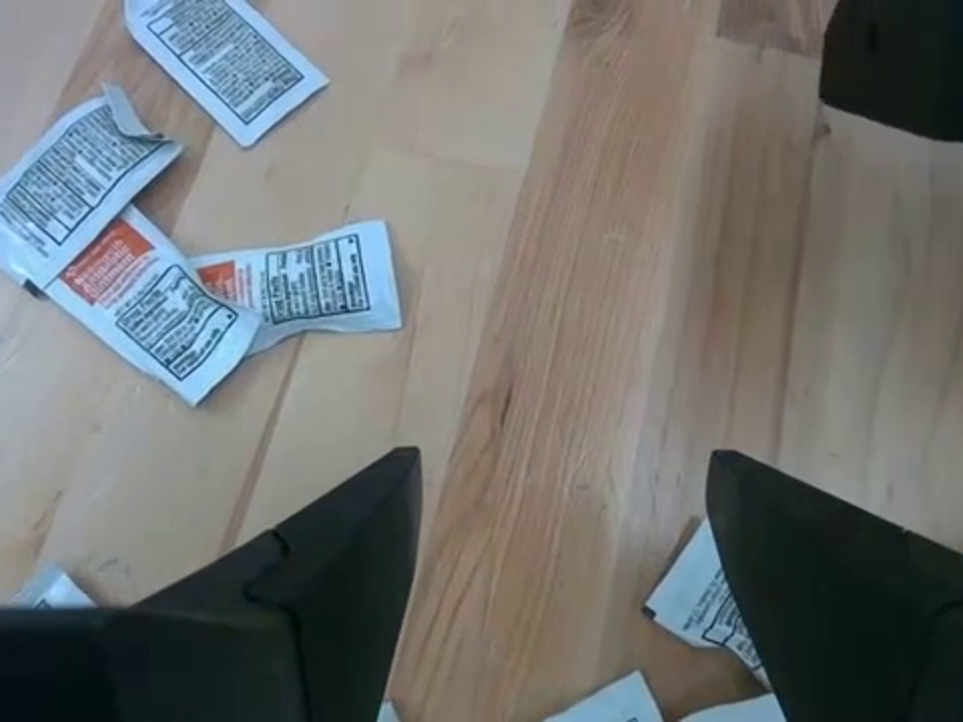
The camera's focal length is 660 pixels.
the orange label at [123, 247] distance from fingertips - 13.1 cm.
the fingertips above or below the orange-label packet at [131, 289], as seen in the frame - Below.
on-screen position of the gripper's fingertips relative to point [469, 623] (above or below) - Above.
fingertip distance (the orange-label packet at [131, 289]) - 12.2 cm.
